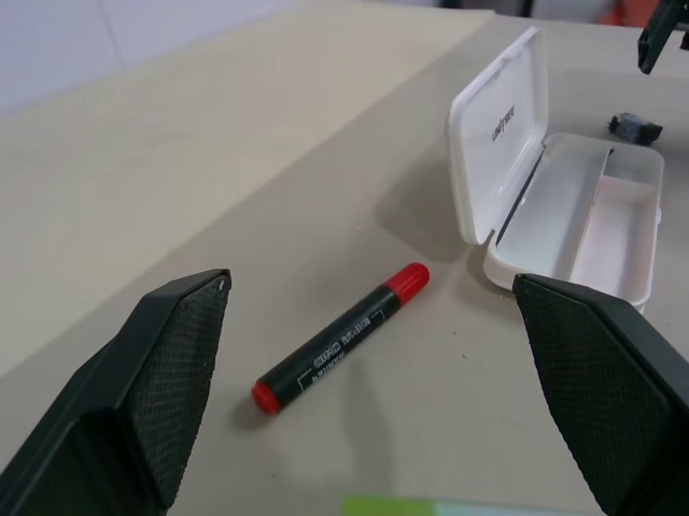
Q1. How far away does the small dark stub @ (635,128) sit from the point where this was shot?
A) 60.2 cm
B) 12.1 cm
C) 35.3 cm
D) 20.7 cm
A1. C

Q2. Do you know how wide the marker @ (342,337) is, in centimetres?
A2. 1.6 cm

